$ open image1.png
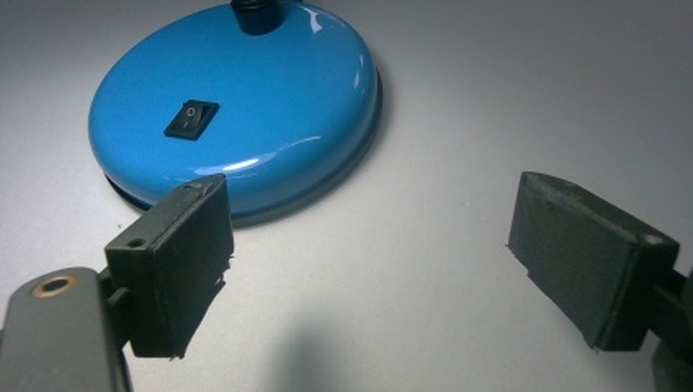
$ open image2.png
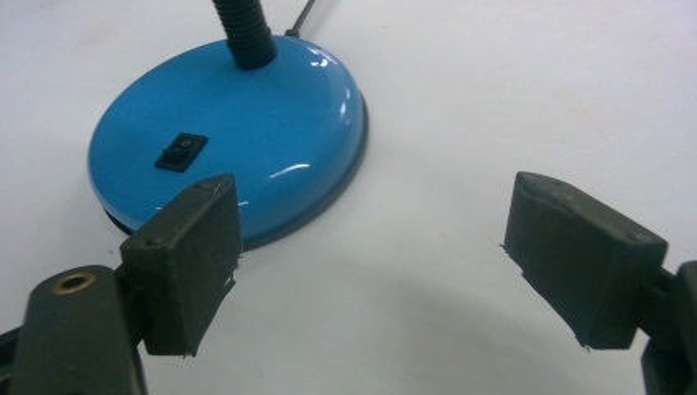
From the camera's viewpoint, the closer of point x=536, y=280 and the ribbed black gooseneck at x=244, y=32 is point x=536, y=280.
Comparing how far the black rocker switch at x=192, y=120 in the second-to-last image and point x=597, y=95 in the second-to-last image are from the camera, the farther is point x=597, y=95 in the second-to-last image.
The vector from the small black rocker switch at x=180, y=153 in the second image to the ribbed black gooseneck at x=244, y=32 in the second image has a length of 2.8 in.
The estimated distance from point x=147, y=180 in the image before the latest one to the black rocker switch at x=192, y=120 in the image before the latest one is 1.2 in.
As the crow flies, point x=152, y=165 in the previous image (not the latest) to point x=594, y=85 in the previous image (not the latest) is 8.2 in.
